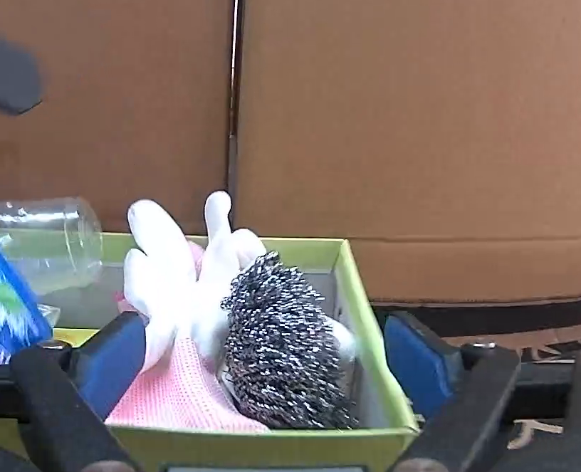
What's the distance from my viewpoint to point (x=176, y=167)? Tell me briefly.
From the lens, point (x=176, y=167) is about 32.0 centimetres away.
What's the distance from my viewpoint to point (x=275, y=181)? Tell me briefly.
From the lens, point (x=275, y=181) is about 32.8 centimetres away.
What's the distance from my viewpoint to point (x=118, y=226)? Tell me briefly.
From the lens, point (x=118, y=226) is about 32.4 centimetres away.
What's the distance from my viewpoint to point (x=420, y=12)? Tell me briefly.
From the lens, point (x=420, y=12) is about 30.9 centimetres away.
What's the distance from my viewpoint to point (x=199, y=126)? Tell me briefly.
From the lens, point (x=199, y=126) is about 31.5 centimetres away.
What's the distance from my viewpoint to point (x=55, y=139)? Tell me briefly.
From the lens, point (x=55, y=139) is about 29.7 centimetres away.
